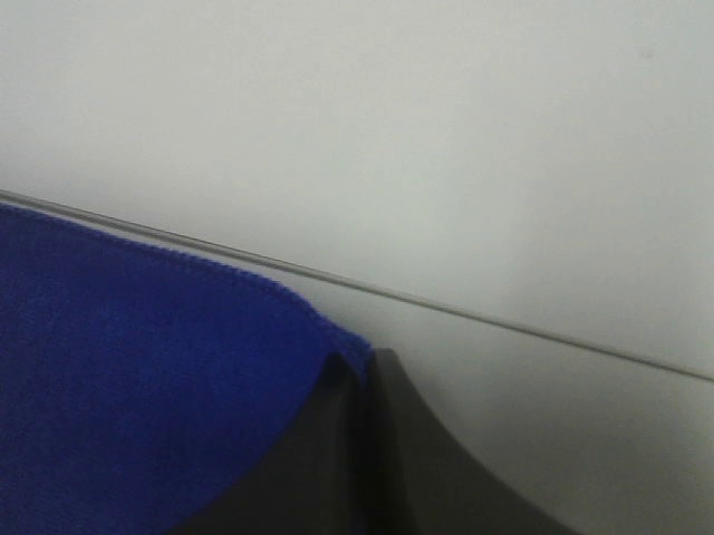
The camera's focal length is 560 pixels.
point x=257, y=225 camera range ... 191 millimetres.
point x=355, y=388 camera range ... 103 millimetres.
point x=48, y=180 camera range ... 198 millimetres.
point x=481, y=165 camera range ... 202 millimetres.
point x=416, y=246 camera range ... 188 millimetres.
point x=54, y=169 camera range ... 200 millimetres.
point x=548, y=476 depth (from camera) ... 157 millimetres.
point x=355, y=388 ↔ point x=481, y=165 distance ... 122 millimetres.
